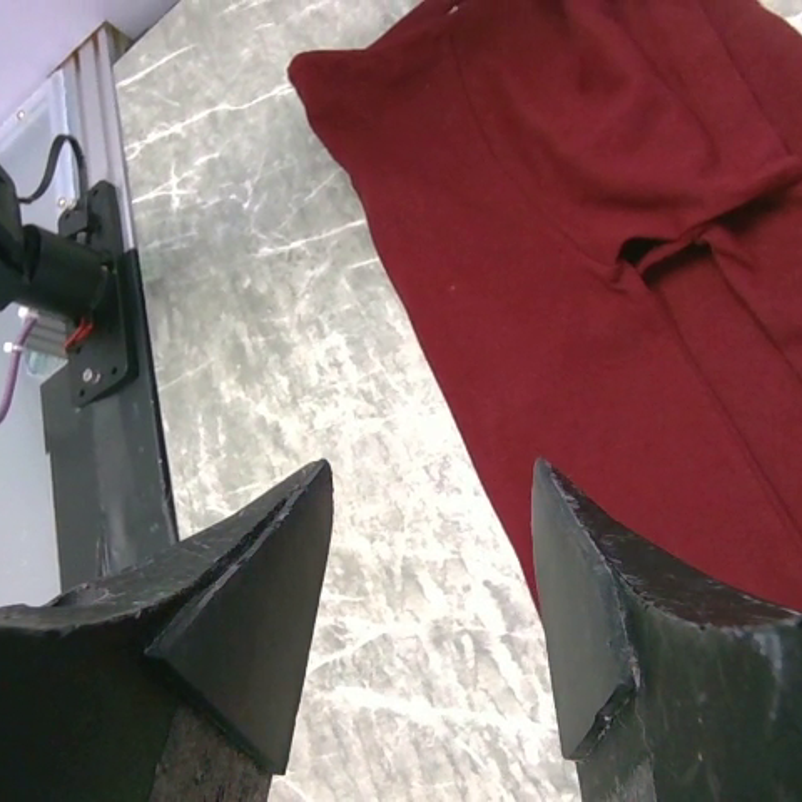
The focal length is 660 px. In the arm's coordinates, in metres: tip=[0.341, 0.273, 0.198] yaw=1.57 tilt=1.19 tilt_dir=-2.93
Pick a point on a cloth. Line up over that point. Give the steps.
Cloth: pixel (679, 271)
Going straight down, the gripper lands at: (627, 528)
Offset right in the image ≈ 0.033 m
Offset up in the image ≈ 0.121 m
Image right, in the arm's axes = (cos(yaw), sin(yaw)) = (cos(1.57), sin(1.57)) = (0.001, 1.000)
Image up, in the arm's axes = (-sin(yaw), cos(yaw)) = (-1.000, 0.001)
Move = offset right × image right + offset up × image up = 0.033 × (0.001, 1.000) + 0.121 × (-1.000, 0.001) = (-0.121, 0.033) m
Goal = tip + move = (0.341, 0.273) + (-0.121, 0.033) = (0.220, 0.306) m
Length of the move = √((-0.121)² + 0.033²) = 0.125 m
Lined up to begin with (within 0.02 m)? 0.125 ≥ 0.02, so no
